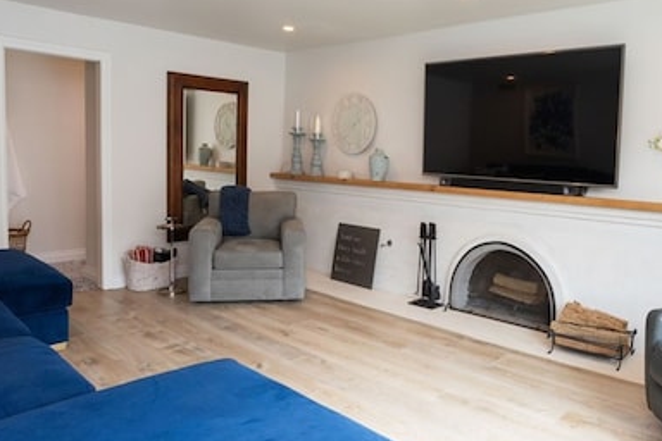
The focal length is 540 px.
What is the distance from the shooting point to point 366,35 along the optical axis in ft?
15.6

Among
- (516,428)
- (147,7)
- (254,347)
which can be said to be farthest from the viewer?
(147,7)

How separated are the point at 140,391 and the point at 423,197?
302 centimetres

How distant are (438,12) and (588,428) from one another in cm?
291

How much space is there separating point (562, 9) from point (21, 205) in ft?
18.2

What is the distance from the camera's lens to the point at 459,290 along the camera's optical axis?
14.2 ft

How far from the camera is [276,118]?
19.6 feet

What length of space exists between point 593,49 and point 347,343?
252cm

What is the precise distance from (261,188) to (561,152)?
3315 millimetres

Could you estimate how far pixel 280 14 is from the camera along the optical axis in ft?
13.6

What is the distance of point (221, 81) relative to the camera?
547 centimetres

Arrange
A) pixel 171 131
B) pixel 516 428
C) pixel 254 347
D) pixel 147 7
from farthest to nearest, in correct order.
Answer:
pixel 171 131
pixel 147 7
pixel 254 347
pixel 516 428

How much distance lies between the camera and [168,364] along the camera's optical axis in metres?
3.31

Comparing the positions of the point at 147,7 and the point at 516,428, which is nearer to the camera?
the point at 516,428

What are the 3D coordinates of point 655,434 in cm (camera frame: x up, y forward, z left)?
(-98, 234, -149)

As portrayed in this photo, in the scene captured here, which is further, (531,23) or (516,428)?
(531,23)

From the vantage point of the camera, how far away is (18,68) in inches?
228

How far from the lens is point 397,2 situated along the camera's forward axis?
3.63m

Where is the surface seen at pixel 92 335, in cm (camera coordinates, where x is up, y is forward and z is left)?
(-74, 384, 154)

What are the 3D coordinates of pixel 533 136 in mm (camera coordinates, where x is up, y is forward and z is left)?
(598, 3676, -1455)

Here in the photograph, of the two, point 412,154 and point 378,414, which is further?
point 412,154

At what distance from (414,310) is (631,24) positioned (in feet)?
8.48

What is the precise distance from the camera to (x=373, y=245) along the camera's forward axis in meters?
4.94
